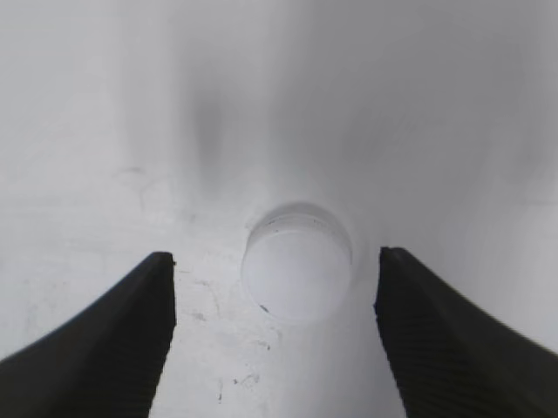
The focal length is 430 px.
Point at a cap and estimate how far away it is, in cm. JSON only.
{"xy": [296, 259], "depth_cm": 15.6}
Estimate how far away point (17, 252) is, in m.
0.167
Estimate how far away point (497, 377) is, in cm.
6.4
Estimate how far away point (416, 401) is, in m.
0.095
